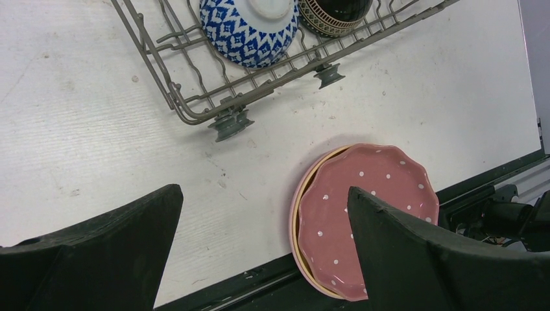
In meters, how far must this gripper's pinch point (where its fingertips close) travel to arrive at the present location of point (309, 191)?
0.19

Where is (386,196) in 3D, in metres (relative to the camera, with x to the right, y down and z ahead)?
(0.148, 0.049, 0.368)

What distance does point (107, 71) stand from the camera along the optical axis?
11.00 inches

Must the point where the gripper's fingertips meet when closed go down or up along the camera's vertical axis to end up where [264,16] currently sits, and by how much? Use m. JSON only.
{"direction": "up", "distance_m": 0.158}

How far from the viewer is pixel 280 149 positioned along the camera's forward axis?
1.159 feet

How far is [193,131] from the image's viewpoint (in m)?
0.31

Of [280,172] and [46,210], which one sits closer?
[46,210]

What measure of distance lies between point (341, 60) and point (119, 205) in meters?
0.33

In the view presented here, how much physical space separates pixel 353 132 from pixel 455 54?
0.27m

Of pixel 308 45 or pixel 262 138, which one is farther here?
pixel 308 45

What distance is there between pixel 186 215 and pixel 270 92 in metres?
0.17

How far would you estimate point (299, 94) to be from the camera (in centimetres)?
36.5

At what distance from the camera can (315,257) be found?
343 millimetres

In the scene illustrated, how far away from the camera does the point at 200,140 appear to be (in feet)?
1.03

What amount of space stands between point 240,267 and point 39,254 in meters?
0.29

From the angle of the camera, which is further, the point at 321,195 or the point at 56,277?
the point at 321,195

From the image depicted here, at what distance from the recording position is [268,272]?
13.64 inches

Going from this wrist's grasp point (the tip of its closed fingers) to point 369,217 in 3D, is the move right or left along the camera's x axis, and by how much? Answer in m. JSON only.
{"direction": "right", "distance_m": 0.044}

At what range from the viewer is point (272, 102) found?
1.149 ft

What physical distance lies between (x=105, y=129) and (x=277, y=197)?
8.00 inches

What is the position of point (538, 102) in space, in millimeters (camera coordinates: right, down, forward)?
(556, -118, 581)

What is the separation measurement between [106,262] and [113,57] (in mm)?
264

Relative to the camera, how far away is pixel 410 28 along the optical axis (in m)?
0.45

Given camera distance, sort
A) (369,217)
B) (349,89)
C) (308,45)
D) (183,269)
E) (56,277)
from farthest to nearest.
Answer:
(349,89) > (308,45) > (183,269) > (369,217) > (56,277)

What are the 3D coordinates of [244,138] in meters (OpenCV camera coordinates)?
(-0.035, -0.025, 0.335)

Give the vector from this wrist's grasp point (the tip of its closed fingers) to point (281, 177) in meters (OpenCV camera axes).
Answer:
(0.015, 0.007, 0.203)

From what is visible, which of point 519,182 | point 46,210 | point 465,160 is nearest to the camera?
point 46,210
